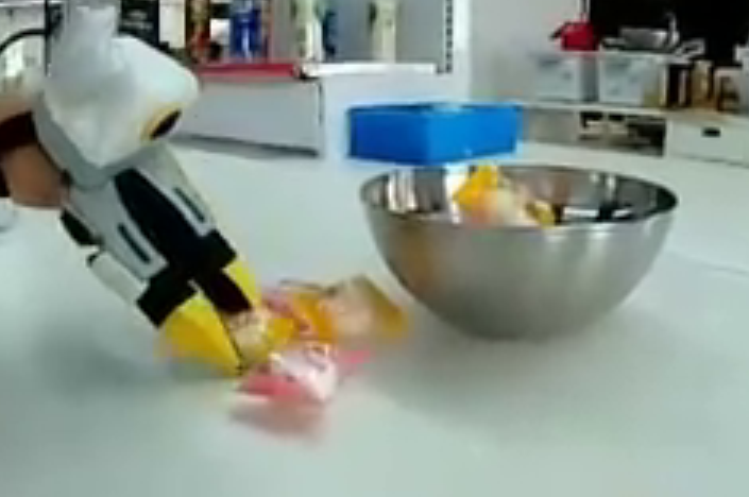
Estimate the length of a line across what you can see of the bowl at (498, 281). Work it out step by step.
Actual size ≈ 15.7 cm
Edges: (380, 250), (658, 250)
Size in the image = 658 − 380 = 278 px
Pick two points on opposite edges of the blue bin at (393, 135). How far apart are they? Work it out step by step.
Actual size ≈ 30.5 cm
Edges: (352, 133), (517, 133)
Size in the image = 517 − 352 = 165 px
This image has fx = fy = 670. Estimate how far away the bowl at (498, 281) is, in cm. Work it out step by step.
Depth = focal length × actual size / size in the image = 670 × 15.7 / 278 = 37.8 cm
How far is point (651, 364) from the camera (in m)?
0.38
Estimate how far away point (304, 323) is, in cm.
39.0
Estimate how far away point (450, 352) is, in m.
0.40
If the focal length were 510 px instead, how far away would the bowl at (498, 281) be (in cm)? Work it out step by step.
Depth = focal length × actual size / size in the image = 510 × 15.7 / 278 = 28.8 cm
